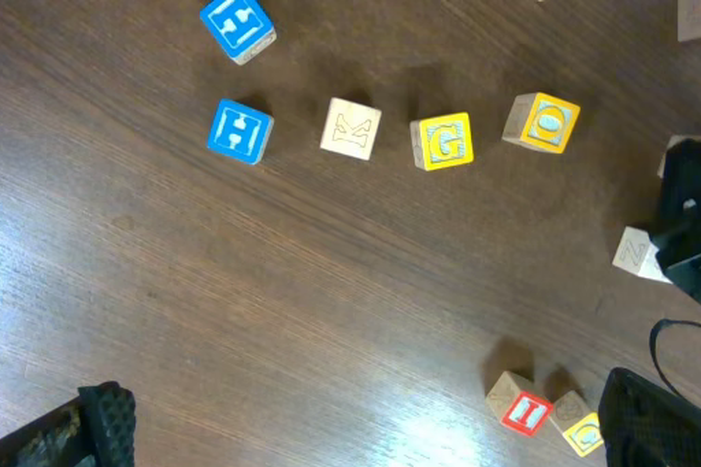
Is it true or false that the blue-framed cube at (241, 123) lies on the side of the block at (542, 117) opposite the left?
Answer: false
If the block at (542, 117) and the blue-framed cube at (241, 123) exchange spots in this image, where does the blue-framed cube at (241, 123) sit relative to the block at (542, 117), right or left?
Answer: right
